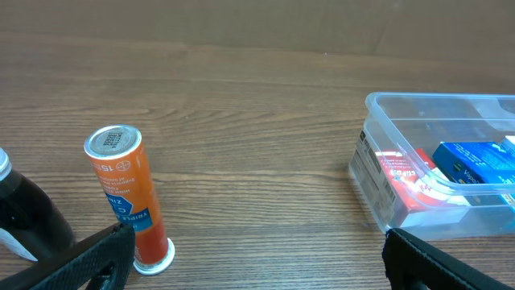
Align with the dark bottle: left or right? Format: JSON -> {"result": "left"}
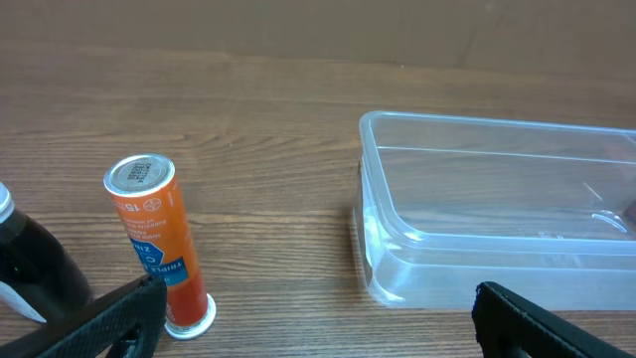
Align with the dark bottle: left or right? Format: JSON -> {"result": "left"}
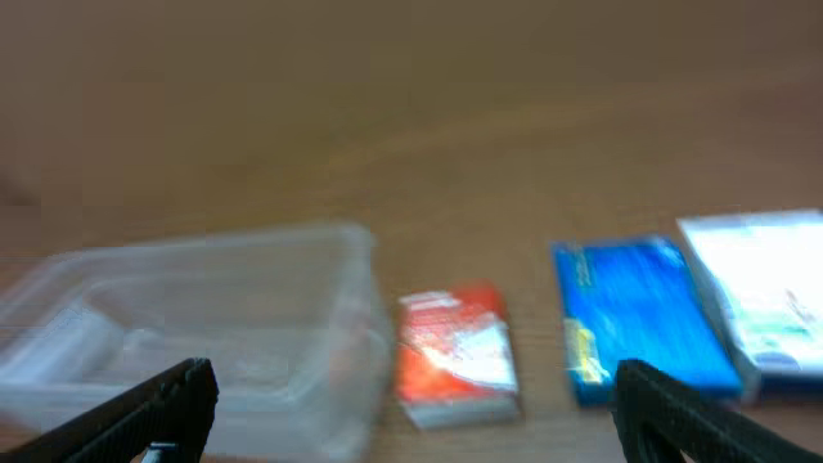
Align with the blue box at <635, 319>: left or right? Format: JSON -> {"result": "right"}
